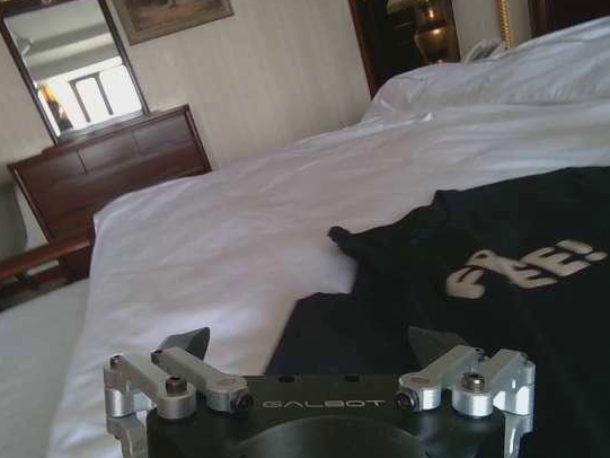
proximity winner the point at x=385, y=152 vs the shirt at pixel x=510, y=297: shirt at pixel x=510, y=297
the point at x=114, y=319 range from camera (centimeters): 58.4
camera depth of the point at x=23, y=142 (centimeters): 299.5
